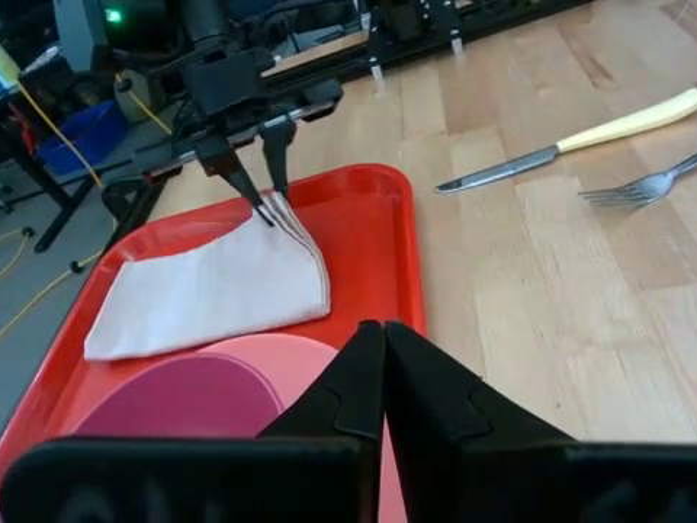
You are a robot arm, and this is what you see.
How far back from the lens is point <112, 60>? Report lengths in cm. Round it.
approximately 32 centimeters
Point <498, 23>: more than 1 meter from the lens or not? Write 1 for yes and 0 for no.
0
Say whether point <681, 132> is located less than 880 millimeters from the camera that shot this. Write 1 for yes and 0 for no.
1
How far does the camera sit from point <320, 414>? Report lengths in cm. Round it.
approximately 6 centimeters
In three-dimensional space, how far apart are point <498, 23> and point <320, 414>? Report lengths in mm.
approximately 640 millimeters
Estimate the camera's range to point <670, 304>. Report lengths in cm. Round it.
approximately 29 centimeters
